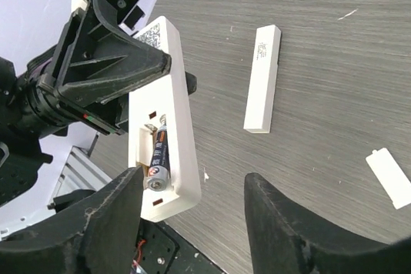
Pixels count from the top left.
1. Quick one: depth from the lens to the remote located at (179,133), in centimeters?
That's 18.1 cm.
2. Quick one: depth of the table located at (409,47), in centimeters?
That's 36.6 cm.
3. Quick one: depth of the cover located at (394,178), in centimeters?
That's 34.4 cm.
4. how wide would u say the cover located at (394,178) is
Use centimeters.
Maybe 2.4 cm.
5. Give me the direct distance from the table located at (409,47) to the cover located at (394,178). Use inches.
approx 5.8 in
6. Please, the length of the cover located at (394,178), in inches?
Estimated 2.4 in.
